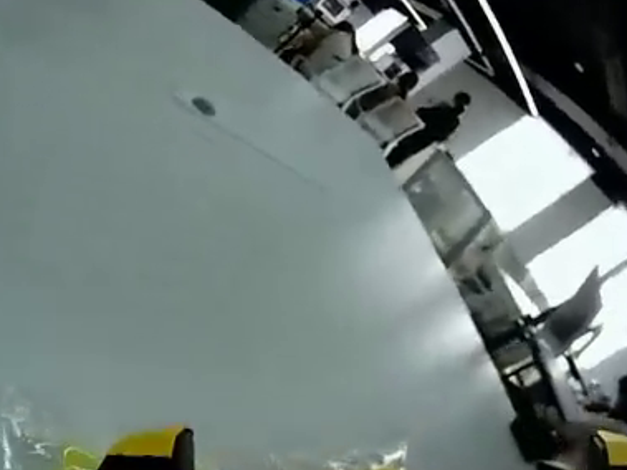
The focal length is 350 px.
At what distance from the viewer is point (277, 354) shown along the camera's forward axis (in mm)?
264

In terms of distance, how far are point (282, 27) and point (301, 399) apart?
3.100 m

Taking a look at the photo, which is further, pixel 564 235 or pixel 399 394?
pixel 564 235

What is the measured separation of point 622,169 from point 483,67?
10.953 ft

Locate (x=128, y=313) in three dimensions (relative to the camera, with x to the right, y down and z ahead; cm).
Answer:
(-11.8, 4.4, 19.3)

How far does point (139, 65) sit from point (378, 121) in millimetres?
2705

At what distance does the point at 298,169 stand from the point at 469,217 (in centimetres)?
112.8

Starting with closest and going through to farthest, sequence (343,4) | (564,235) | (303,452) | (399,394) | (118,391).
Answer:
1. (118,391)
2. (303,452)
3. (399,394)
4. (343,4)
5. (564,235)

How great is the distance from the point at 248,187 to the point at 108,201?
181 millimetres

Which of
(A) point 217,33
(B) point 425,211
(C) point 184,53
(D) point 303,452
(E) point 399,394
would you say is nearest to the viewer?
(D) point 303,452

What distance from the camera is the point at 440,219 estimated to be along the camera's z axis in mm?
1380

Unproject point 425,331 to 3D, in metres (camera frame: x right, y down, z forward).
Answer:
(0.171, 0.150, 0.507)

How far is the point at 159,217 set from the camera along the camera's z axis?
261 millimetres

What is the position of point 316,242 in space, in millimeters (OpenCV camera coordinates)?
(4, 9, 426)

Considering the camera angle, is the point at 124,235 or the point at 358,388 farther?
the point at 358,388

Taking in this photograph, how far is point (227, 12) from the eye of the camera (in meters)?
2.166

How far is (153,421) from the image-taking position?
0.160 meters

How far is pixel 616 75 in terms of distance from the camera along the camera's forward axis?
2150 mm

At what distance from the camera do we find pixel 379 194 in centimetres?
78.3

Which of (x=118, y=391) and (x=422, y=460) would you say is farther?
(x=422, y=460)

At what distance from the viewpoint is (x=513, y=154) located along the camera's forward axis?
4572mm

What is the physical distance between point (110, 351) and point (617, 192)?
5.260 meters

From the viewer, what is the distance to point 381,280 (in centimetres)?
49.9
